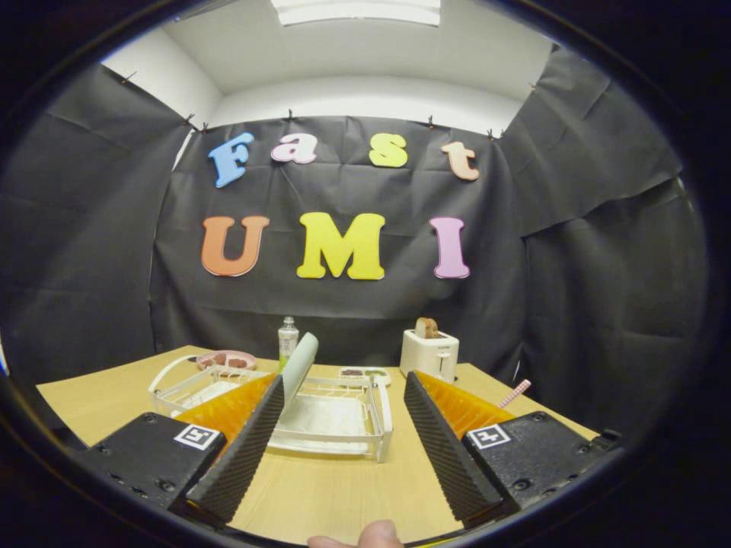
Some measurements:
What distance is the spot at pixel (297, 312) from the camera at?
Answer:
971mm
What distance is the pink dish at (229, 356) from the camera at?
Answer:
752mm
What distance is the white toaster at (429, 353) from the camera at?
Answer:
640mm
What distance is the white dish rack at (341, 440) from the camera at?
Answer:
270mm
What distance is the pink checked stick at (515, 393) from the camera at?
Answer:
260mm
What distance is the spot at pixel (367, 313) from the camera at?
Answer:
984mm
